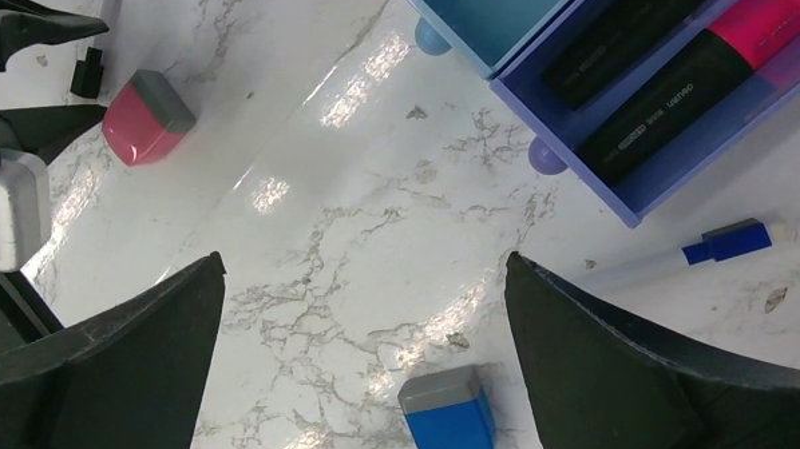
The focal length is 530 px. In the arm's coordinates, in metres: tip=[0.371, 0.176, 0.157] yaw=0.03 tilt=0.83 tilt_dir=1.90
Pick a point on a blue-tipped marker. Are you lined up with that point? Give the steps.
Blue-tipped marker: at (653, 3)
Where the gripper would land, going straight down: (445, 213)
Offset right in the image ≈ 0.094 m
Offset up in the image ≈ 0.097 m
Image right, in the arm's axes = (cos(yaw), sin(yaw)) = (cos(0.03), sin(0.03)) = (1.000, 0.030)
Image up, in the arm's axes = (-sin(yaw), cos(yaw)) = (-0.030, 1.000)
Move = offset right * image right + offset up * image up = 0.094 * (1.000, 0.030) + 0.097 * (-0.030, 1.000) = (0.091, 0.100) m
New position = tip + move = (0.371, 0.176) + (0.091, 0.100) = (0.462, 0.276) m
Length of the move = sqrt(0.091^2 + 0.100^2) = 0.135 m
Lined up (within 0.02 m)? 0.135 >= 0.02, so no
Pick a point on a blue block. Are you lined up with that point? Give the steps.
Blue block: at (450, 424)
Where the gripper would land, going straight down: (445, 213)
Offset right in the image ≈ 0.008 m
Offset up in the image ≈ -0.110 m
Image right, in the arm's axes = (cos(yaw), sin(yaw)) = (cos(0.03), sin(0.03)) = (1.000, 0.030)
Image up, in the arm's axes = (-sin(yaw), cos(yaw)) = (-0.030, 1.000)
Move = offset right * image right + offset up * image up = 0.008 * (1.000, 0.030) + (-0.110) * (-0.030, 1.000) = (0.011, -0.110) m
New position = tip + move = (0.371, 0.176) + (0.011, -0.110) = (0.382, 0.066) m
Length of the move = sqrt(0.011^2 + (-0.110)^2) = 0.111 m
Lined up (within 0.02 m)? 0.111 >= 0.02, so no
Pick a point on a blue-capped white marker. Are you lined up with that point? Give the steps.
Blue-capped white marker: at (666, 261)
Where the gripper would land, going straight down: (445, 213)
Offset right in the image ≈ 0.109 m
Offset up in the image ≈ -0.020 m
Image right, in the arm's axes = (cos(yaw), sin(yaw)) = (cos(0.03), sin(0.03)) = (1.000, 0.030)
Image up, in the arm's axes = (-sin(yaw), cos(yaw)) = (-0.030, 1.000)
Move = offset right * image right + offset up * image up = 0.109 * (1.000, 0.030) + (-0.020) * (-0.030, 1.000) = (0.110, -0.017) m
New position = tip + move = (0.371, 0.176) + (0.110, -0.017) = (0.481, 0.159) m
Length of the move = sqrt(0.110^2 + (-0.017)^2) = 0.111 m
Lined up (within 0.02 m)? 0.111 >= 0.02, so no
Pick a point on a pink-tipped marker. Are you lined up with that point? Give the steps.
Pink-tipped marker: at (693, 70)
Where the gripper would land, going straight down: (445, 213)
Offset right in the image ≈ 0.111 m
Offset up in the image ≈ 0.069 m
Image right, in the arm's axes = (cos(yaw), sin(yaw)) = (cos(0.03), sin(0.03)) = (1.000, 0.030)
Image up, in the arm's axes = (-sin(yaw), cos(yaw)) = (-0.030, 1.000)
Move = offset right * image right + offset up * image up = 0.111 * (1.000, 0.030) + 0.069 * (-0.030, 1.000) = (0.109, 0.072) m
New position = tip + move = (0.371, 0.176) + (0.109, 0.072) = (0.480, 0.248) m
Length of the move = sqrt(0.109^2 + 0.072^2) = 0.131 m
Lined up (within 0.02 m)? 0.131 >= 0.02, so no
